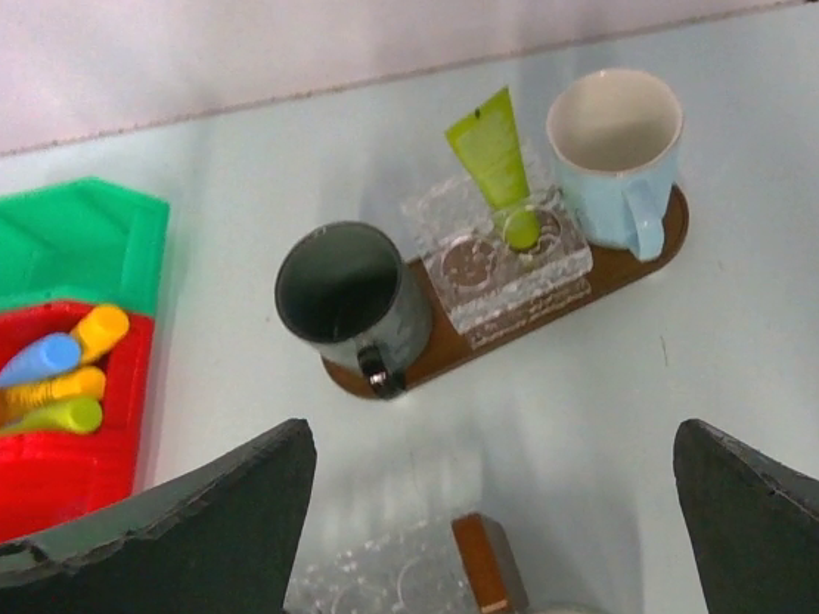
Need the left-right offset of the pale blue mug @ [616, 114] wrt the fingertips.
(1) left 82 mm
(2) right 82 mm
2
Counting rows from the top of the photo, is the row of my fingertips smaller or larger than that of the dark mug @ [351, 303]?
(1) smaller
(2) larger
2
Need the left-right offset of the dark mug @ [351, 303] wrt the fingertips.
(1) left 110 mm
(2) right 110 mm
1
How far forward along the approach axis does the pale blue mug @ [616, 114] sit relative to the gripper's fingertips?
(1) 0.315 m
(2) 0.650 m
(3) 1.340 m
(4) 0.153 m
1
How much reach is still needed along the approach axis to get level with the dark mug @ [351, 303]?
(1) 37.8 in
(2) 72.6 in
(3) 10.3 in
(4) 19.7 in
3
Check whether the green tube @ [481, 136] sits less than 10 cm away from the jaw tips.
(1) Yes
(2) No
2
